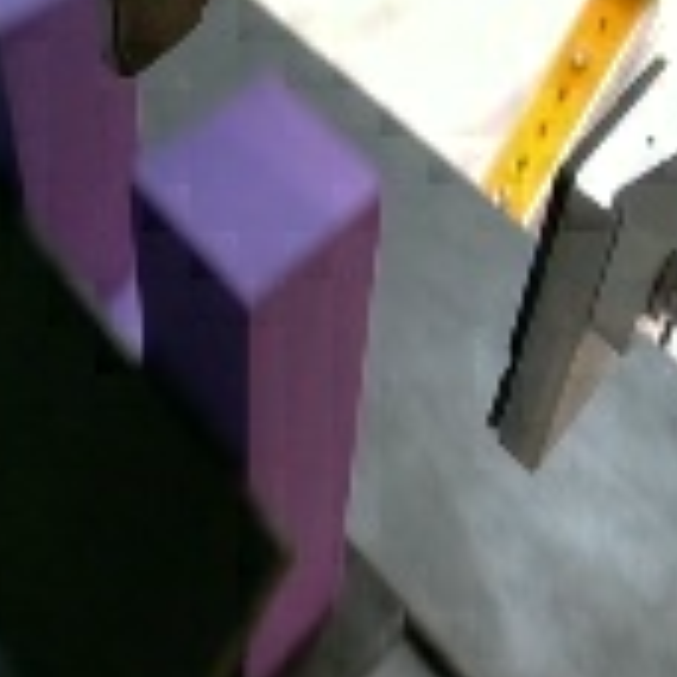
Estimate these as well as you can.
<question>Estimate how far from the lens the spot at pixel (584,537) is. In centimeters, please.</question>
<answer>41.4 centimeters.</answer>
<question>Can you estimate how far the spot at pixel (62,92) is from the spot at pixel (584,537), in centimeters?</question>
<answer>29.9 centimeters.</answer>
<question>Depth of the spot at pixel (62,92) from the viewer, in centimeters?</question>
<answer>18.5 centimeters.</answer>
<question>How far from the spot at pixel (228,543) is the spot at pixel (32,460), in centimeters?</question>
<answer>4.5 centimeters.</answer>
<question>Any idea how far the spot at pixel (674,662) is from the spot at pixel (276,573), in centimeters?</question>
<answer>28.6 centimeters.</answer>
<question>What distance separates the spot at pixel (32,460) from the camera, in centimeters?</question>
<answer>17.4 centimeters.</answer>
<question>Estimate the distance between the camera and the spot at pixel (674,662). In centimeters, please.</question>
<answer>38.7 centimeters.</answer>
